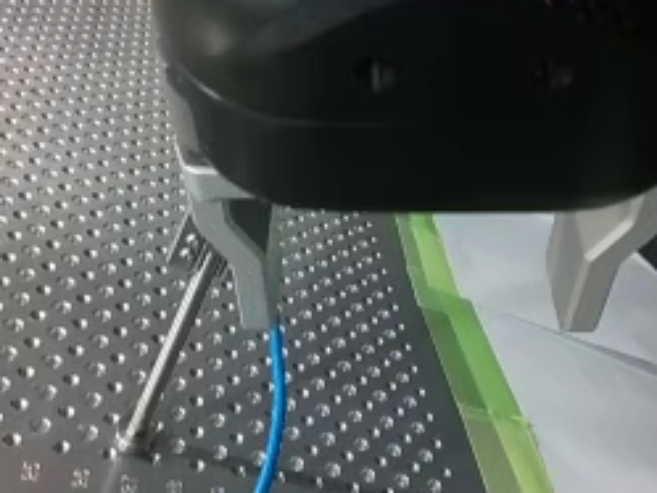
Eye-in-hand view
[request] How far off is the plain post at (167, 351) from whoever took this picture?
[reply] It's about 334 millimeters away.
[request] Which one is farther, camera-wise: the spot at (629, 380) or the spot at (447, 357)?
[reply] Farther: the spot at (629, 380)
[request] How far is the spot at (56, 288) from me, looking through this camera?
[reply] The camera is 425 millimeters from the spot at (56, 288).
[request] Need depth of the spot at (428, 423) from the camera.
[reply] About 460 millimeters from the camera.
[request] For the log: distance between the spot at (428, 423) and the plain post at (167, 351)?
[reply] Around 187 millimeters, point to point.
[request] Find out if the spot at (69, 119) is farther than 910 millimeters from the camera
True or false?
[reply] false
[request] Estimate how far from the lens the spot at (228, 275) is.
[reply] Somewhere near 496 millimeters.
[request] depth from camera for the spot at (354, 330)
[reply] It's 503 millimeters away.
